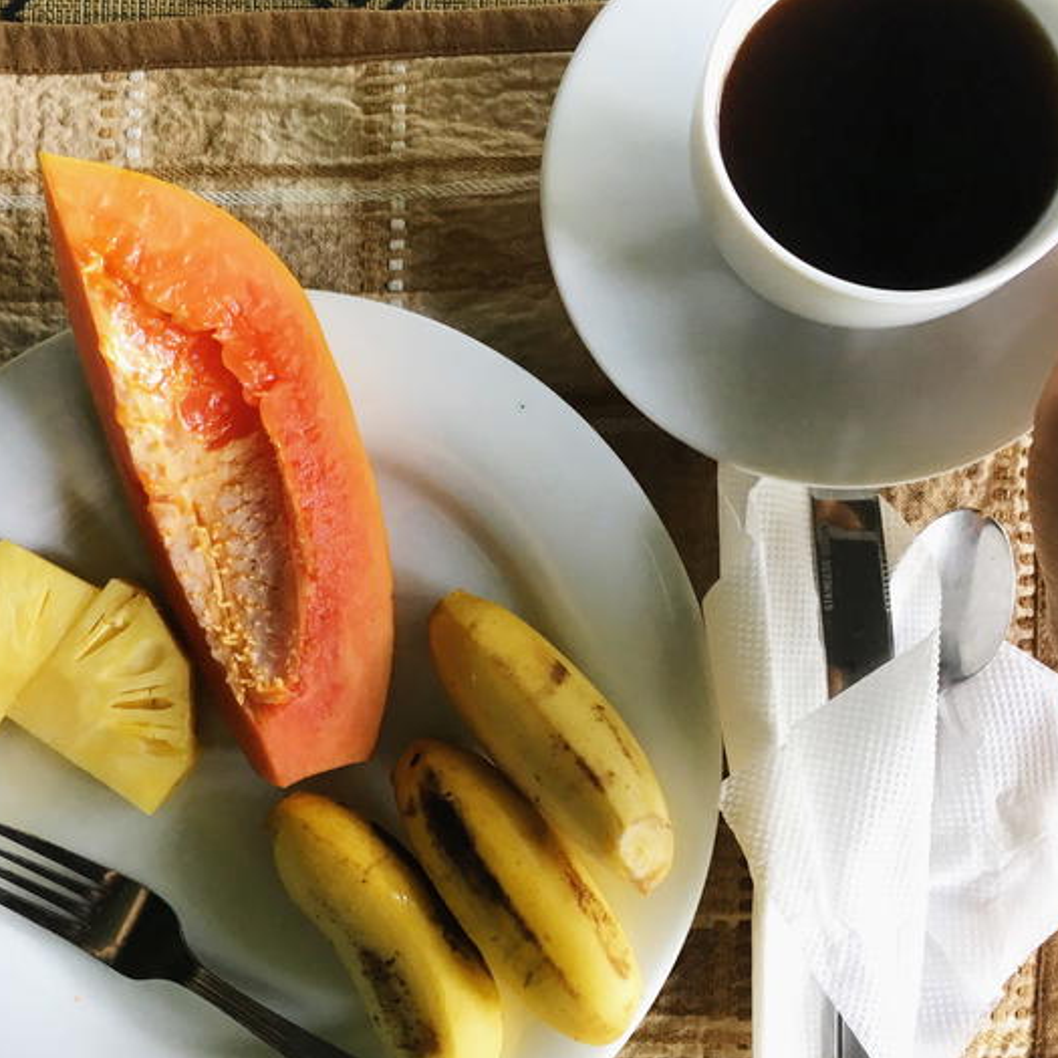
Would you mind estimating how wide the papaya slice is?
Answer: 5.8 centimetres
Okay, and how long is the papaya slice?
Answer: 15.9 centimetres
